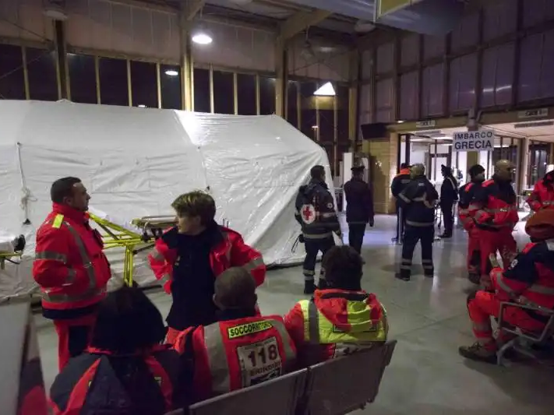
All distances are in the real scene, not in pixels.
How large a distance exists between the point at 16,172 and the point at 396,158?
9715 mm

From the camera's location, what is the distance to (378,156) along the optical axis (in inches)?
480

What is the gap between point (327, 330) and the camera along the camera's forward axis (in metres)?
1.70

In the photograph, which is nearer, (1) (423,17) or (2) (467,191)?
(2) (467,191)

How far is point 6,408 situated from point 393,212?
1218 cm

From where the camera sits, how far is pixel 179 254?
6.83 ft

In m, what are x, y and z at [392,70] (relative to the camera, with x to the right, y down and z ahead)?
(3.36, -3.99, 11.68)

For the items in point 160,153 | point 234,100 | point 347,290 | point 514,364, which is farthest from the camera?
point 234,100

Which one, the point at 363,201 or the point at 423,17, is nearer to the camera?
the point at 363,201

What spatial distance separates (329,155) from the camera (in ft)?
41.8

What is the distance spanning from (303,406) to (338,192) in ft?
32.4

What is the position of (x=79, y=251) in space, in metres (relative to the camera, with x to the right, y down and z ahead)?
(-1.10, 0.25, 2.29)

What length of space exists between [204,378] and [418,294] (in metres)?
3.61

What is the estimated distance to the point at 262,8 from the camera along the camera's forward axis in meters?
10.3

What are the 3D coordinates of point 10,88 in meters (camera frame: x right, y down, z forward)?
(-5.57, -2.49, 8.61)

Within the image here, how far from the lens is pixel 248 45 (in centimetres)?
1102

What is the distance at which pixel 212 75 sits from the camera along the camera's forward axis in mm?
10599

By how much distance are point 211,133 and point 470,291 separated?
160 inches

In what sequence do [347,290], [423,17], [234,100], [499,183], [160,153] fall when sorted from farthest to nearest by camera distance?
1. [234,100]
2. [423,17]
3. [160,153]
4. [499,183]
5. [347,290]

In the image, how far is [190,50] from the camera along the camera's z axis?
32.8 feet

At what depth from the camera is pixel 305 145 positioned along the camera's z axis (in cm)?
636

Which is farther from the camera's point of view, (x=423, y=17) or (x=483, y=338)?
(x=423, y=17)

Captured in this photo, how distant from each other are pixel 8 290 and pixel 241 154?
3.14 metres
